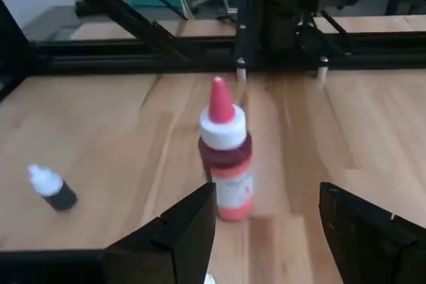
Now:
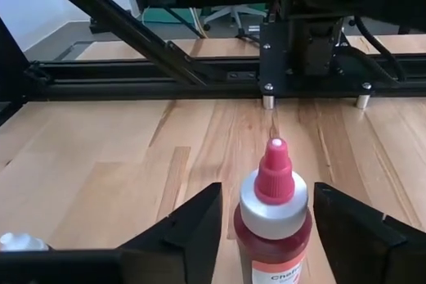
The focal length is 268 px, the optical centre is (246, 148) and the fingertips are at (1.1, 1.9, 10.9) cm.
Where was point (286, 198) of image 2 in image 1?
[230, 120]
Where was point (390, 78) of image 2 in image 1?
[343, 53]
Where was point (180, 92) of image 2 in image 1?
[164, 67]
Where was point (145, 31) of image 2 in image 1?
[131, 12]
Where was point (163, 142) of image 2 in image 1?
[150, 109]
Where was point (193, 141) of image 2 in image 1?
[176, 108]
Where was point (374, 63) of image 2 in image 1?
[329, 39]
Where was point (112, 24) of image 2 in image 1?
[103, 6]
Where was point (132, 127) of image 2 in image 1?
[123, 97]
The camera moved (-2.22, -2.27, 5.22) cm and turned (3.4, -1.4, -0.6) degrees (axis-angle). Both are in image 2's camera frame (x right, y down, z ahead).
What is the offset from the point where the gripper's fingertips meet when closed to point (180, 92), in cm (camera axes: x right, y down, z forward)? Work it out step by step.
Match in image 1: (164, 67)
Lens distortion: small
Corrected for the turn = (164, 67) rotated by (-3.4, 1.4, 0.6) degrees = (173, 84)
Disparity in y = 84 - 92 = -8 px, too small to triangulate
Depth by eye ≈ 33.0 cm
Right of the camera = (x - centre x) * depth / focal length = (180 - 246) * 33.0 / 268 = -8.1 cm
Down from the camera = (y - centre y) * depth / focal length = (92 - 148) * 33.0 / 268 = -6.9 cm
From the fingertips = (right, down, depth) - fingertips = (-8.1, -6.9, 33.0) - (1.1, 1.9, 10.9) = (-9.2, -8.8, 22.1) cm
Between the fingers? no
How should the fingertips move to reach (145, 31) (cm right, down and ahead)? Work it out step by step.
Match in image 1: (131, 12)
Lens distortion: small
Corrected for the turn = (131, 12) rotated by (-3.4, 1.4, 0.6) degrees = (143, 32)
Disparity in x = 143 - 145 = -2 px, too small to triangulate
Depth by eye ≈ 27.2 cm
Right of the camera ≈ -10.4 cm
Down from the camera ≈ -12.0 cm
From the fingertips = (right, down, depth) - fingertips = (-10.4, -12.0, 27.2) - (1.1, 1.9, 10.9) = (-11.5, -13.9, 16.3) cm
Between the fingers? no
